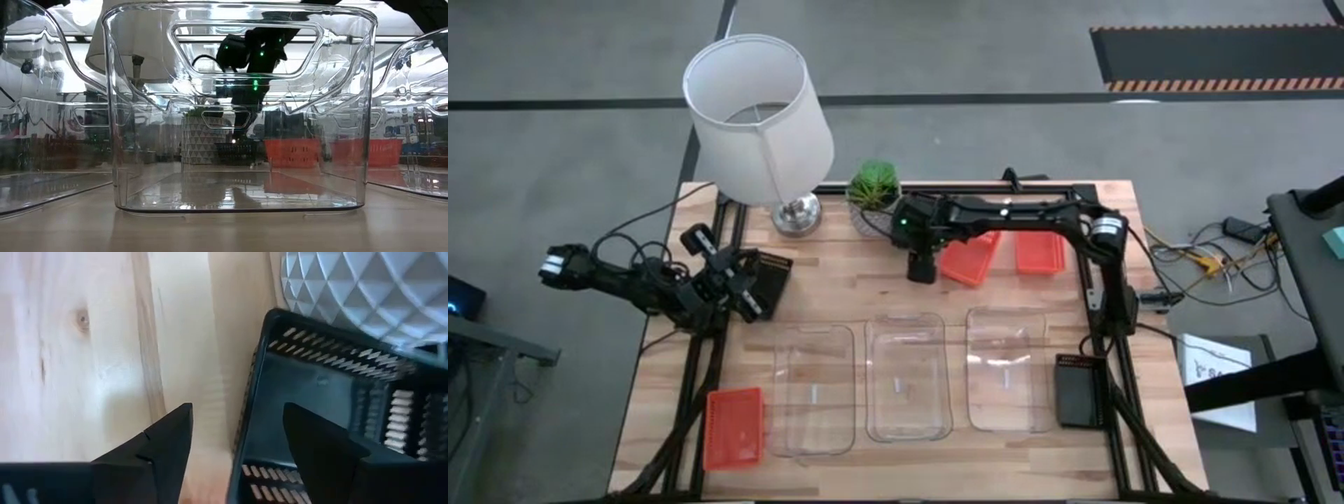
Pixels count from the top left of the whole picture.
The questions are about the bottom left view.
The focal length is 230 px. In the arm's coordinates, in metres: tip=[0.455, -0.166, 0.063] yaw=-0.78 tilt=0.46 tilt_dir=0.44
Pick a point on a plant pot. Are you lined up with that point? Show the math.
Plant pot: pixel (364, 294)
Going straight down, the gripper lands at: (220, 408)
Error right in the image ≈ 0.061 m
Error up in the image ≈ 0.062 m
Image right, in the arm's axes = (cos(yaw), sin(yaw)) = (cos(-0.78), sin(-0.78)) = (0.711, -0.703)
Image up, in the arm's axes = (-sin(yaw), cos(yaw)) = (0.703, 0.711)
Move = error right · image right + error up · image up = 0.061 · (0.711, -0.703) + 0.062 · (0.703, 0.711) = (0.087, 0.001) m
Target = tip + move = (0.455, -0.166) + (0.087, 0.001) = (0.542, -0.165) m
Distance to move = √(0.087² + 0.001²) = 0.087 m
Lined up (within 0.02 m)? 0.087 ≥ 0.02, so no
